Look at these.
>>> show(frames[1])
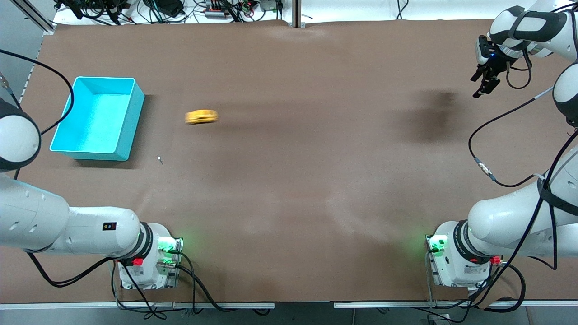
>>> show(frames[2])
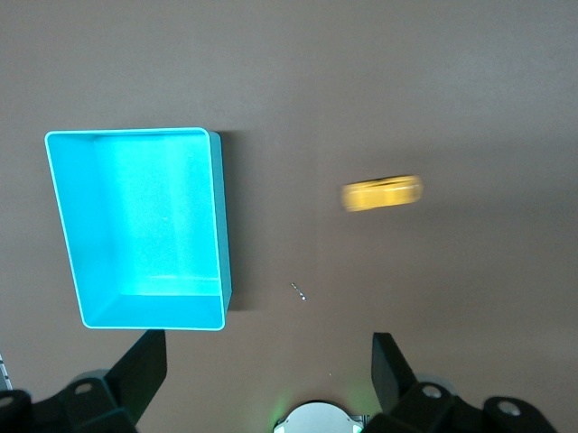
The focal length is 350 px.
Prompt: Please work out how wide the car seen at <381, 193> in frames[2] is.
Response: 4.5 centimetres

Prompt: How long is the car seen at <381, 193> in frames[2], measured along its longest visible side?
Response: 12.9 centimetres

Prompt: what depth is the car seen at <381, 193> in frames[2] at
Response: 55.1 centimetres

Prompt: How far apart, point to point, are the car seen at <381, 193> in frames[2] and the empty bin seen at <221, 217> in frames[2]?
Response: 25.2 centimetres

